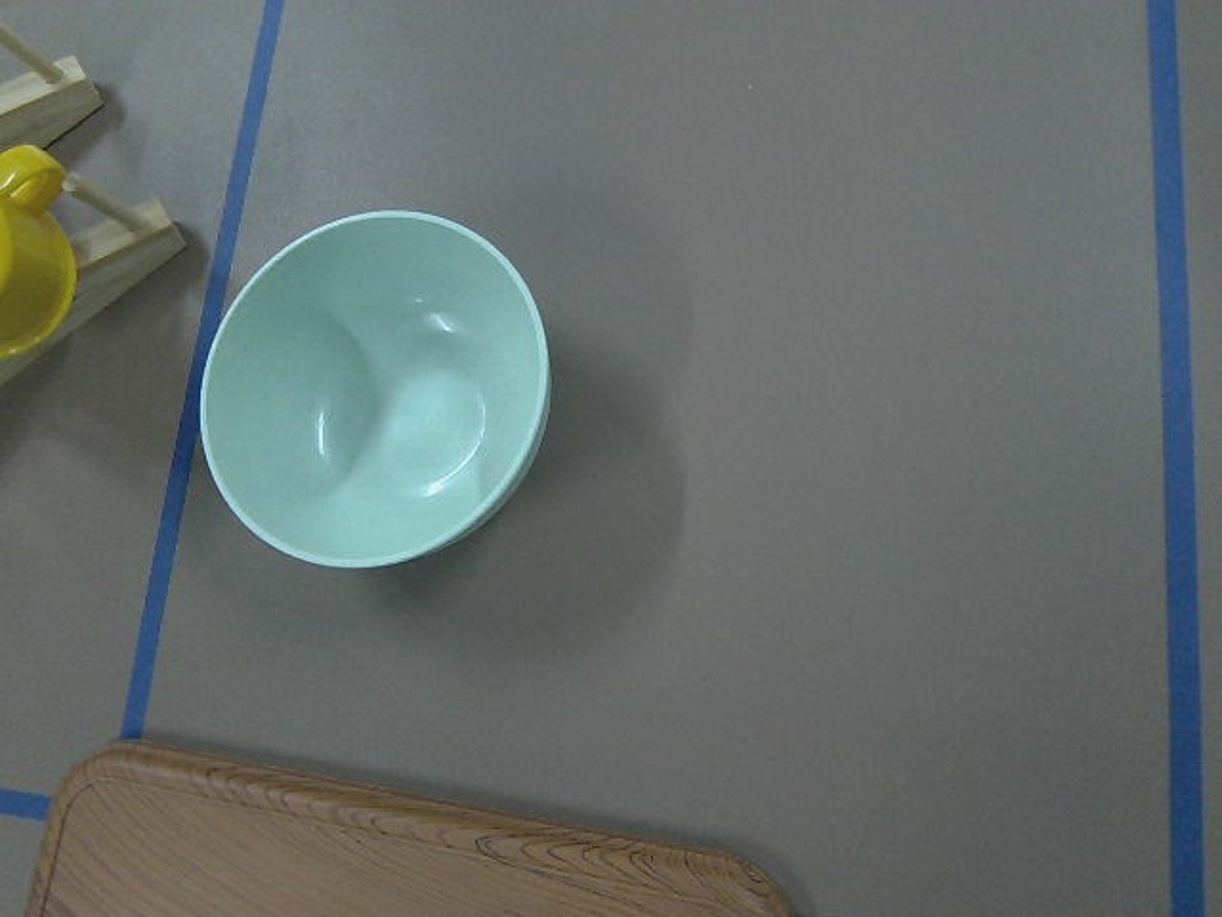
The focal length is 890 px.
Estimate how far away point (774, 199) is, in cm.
36.9
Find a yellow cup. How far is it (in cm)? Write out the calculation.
Position in the image: (35, 249)
Edge pixels: (38, 148), (38, 344)
Size in the image = 344 - 148 = 196 px
Actual size ≈ 7.8 cm
Distance = focal length · actual size / size in the image = 890 · 7.8 / 196 = 35.4 cm
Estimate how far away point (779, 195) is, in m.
0.369
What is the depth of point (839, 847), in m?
0.310
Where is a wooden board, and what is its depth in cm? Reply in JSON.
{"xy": [159, 831], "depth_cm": 34.7}
